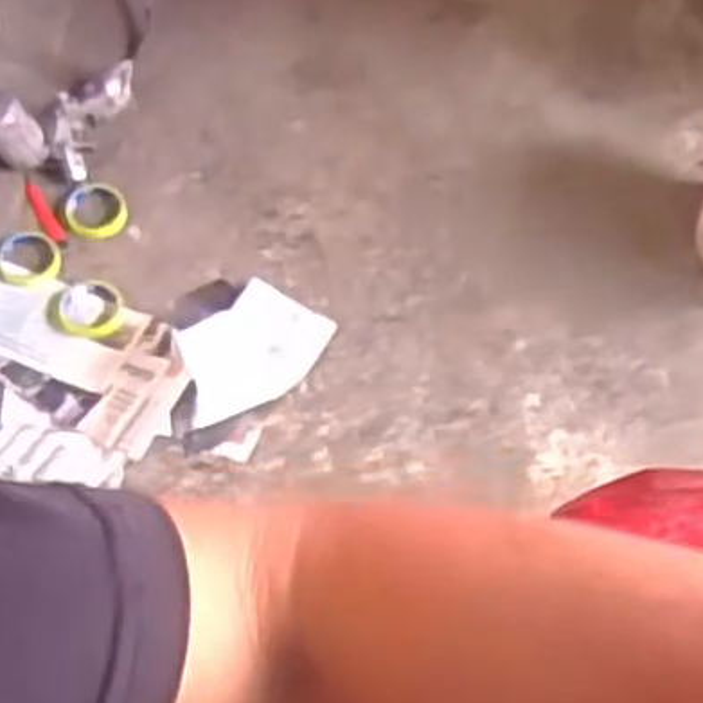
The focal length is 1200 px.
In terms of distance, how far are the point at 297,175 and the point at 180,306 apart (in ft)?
0.881

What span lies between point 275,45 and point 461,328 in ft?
1.918

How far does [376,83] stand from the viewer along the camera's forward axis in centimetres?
199.6

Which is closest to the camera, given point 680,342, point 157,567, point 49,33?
point 157,567

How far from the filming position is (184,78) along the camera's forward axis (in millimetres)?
1923

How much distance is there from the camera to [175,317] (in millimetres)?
1649

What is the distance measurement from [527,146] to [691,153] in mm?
251

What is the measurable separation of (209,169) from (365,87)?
379 mm

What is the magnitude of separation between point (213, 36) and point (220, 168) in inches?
10.78

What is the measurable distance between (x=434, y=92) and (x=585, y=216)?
1.108 feet

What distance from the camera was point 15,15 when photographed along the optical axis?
1.827 m

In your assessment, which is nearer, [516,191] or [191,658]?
[191,658]

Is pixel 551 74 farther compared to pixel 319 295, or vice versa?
pixel 551 74

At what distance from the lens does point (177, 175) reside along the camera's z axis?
1757 mm

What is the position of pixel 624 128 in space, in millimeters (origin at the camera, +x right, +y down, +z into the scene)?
(426, -348, 1868)

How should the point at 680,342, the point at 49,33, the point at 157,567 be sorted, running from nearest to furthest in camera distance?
the point at 157,567, the point at 680,342, the point at 49,33

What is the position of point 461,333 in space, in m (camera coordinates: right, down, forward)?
(0.150, -0.025, 1.649)

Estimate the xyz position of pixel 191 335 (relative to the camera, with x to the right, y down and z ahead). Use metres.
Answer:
(-0.220, -0.022, 1.640)

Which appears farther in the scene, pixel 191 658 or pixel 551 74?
pixel 551 74

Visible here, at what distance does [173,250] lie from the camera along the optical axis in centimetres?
173.1

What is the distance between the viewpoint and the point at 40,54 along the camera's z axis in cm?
183.9

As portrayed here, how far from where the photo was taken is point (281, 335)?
1.667 m

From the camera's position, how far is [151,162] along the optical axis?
5.736ft
